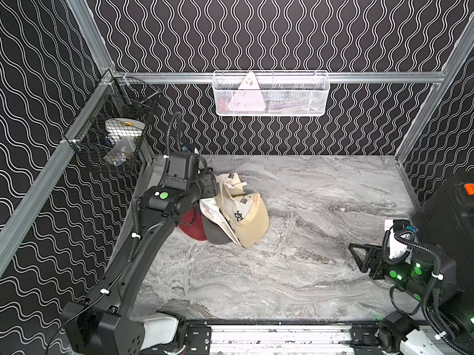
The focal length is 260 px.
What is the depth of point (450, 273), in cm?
47.3
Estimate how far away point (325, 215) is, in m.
1.032
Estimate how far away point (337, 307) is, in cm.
82.1
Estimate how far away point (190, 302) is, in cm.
83.2
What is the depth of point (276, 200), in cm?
107.9
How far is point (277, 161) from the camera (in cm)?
123.0
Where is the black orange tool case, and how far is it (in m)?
(464, 212), 0.756 m
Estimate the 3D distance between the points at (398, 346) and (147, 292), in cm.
73.8
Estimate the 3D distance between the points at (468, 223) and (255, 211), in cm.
64.2
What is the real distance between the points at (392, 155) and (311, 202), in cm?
49.6
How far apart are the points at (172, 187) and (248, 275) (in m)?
0.461
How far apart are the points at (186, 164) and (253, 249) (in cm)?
48.9
